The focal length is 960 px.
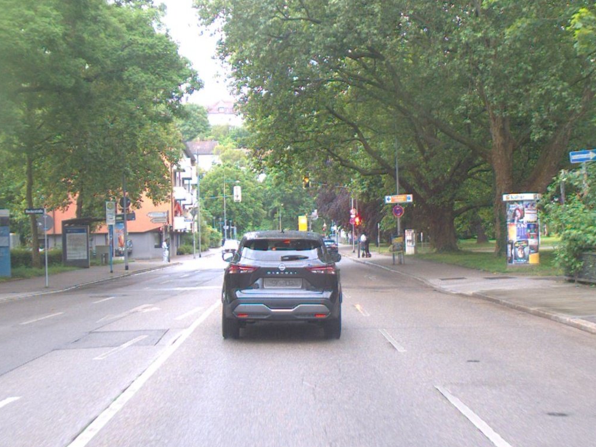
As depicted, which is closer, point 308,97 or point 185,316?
point 185,316

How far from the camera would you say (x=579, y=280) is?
2589 centimetres

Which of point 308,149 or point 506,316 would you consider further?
point 308,149

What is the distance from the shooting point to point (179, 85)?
33572mm

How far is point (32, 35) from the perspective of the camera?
28558 mm

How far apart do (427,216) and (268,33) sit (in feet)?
75.2

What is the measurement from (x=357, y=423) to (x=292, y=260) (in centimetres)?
583

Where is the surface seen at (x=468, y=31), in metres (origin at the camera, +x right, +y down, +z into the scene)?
(6.18, -6.62, 34.77)

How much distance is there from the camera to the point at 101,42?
32812mm

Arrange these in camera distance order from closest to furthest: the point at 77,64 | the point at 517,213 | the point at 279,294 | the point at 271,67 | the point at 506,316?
the point at 279,294 → the point at 506,316 → the point at 77,64 → the point at 517,213 → the point at 271,67

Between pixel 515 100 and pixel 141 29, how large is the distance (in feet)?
56.4

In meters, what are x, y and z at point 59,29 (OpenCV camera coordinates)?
(-7.15, -5.52, 28.79)

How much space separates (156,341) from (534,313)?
8050mm

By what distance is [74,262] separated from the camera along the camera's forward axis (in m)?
54.7

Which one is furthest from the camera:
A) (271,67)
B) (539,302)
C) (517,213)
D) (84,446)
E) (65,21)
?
(271,67)

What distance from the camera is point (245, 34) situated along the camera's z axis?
39.3 m

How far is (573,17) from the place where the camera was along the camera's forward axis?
2172 centimetres

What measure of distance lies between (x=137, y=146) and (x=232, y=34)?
13.1 meters

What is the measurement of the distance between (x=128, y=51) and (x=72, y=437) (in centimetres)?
3055

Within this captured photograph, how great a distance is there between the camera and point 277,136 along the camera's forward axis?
187 feet

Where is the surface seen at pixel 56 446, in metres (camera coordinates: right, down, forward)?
(-1.77, 1.56, 7.00)

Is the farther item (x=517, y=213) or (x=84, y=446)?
(x=517, y=213)

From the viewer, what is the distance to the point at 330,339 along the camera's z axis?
554 inches
